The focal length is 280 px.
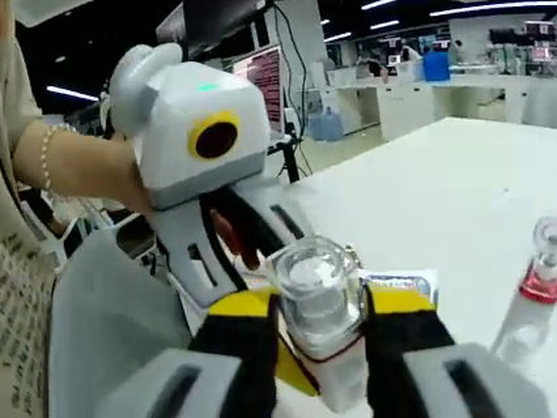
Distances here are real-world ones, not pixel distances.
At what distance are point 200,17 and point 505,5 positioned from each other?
237.42 inches

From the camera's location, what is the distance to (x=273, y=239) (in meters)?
0.162

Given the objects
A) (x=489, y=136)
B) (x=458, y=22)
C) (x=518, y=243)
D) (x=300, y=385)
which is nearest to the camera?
(x=300, y=385)

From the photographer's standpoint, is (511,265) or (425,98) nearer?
(511,265)

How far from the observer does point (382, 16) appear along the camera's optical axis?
4239 millimetres

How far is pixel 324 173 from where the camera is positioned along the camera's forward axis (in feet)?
2.498

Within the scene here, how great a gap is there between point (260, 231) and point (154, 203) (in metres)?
0.064

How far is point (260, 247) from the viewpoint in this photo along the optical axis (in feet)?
0.567

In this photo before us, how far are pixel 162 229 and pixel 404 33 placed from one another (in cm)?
606.2

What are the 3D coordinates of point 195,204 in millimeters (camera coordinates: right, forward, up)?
(-49, 157, 2)

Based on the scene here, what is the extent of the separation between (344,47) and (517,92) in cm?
405.0

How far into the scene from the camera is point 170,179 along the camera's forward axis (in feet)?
0.432

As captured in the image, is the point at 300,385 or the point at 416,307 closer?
the point at 416,307

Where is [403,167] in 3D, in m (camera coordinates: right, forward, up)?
(0.322, 0.653, 0.102)

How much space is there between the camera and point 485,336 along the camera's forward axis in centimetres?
21.0

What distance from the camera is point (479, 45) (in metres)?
3.670

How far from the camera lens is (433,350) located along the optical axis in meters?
0.061

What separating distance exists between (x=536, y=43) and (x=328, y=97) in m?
3.794

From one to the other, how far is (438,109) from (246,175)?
9.162ft

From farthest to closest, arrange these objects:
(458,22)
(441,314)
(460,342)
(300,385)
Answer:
1. (458,22)
2. (441,314)
3. (460,342)
4. (300,385)

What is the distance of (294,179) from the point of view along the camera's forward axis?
0.888 metres

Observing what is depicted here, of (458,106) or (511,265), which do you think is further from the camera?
(458,106)

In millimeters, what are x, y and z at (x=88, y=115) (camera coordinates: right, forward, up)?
(-3786, 4171, 1574)
